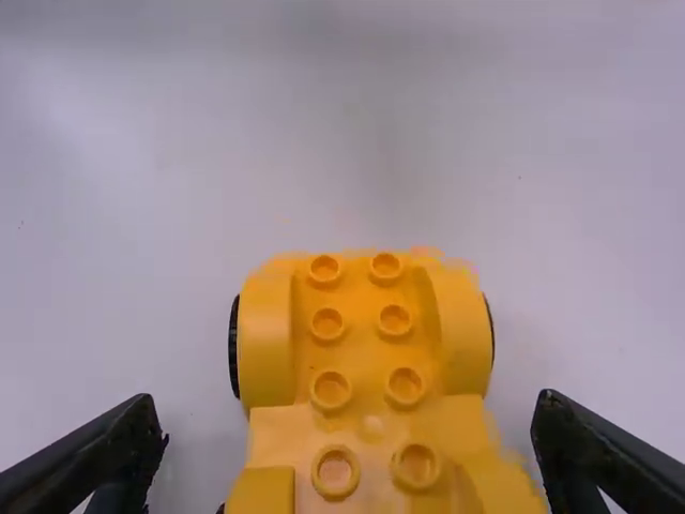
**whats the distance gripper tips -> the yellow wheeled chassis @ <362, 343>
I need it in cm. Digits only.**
1.7

